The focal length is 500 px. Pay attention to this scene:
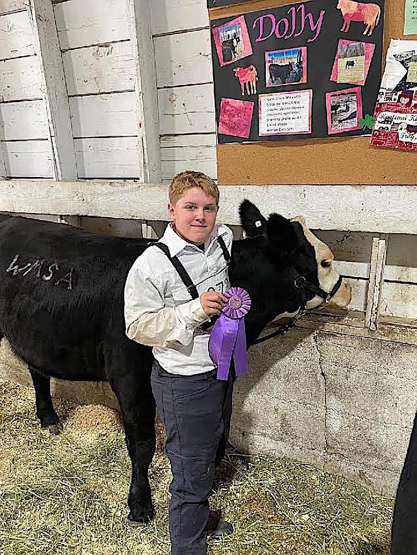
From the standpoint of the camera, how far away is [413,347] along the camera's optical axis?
7.98 feet

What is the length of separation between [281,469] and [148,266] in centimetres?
175

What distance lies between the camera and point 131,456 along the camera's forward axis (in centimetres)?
257

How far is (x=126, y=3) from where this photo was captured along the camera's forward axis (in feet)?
9.45

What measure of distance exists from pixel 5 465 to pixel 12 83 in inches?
108

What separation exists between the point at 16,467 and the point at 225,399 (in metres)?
1.71

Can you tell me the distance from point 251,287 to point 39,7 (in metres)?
2.42

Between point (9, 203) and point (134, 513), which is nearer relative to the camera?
point (134, 513)

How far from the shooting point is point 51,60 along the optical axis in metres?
3.36

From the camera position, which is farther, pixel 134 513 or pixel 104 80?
pixel 104 80

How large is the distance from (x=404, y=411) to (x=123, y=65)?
2.64m

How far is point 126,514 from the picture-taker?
8.75 feet

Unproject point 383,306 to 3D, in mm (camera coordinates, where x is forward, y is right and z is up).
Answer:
(2771, 968, -160)

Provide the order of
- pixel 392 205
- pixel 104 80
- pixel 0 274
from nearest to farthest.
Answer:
pixel 392 205, pixel 0 274, pixel 104 80

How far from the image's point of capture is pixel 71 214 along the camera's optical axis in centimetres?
338

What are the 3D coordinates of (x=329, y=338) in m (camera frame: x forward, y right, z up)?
(2.66, 0.64, -0.32)

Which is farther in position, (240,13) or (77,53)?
(77,53)

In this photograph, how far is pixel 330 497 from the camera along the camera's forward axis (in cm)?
271

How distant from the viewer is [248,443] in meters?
3.12

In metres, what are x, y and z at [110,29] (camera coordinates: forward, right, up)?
(3.18, -0.62, 1.57)

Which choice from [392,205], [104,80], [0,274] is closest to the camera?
[392,205]

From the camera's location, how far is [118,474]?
9.73 ft

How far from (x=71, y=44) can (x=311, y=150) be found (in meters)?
1.93
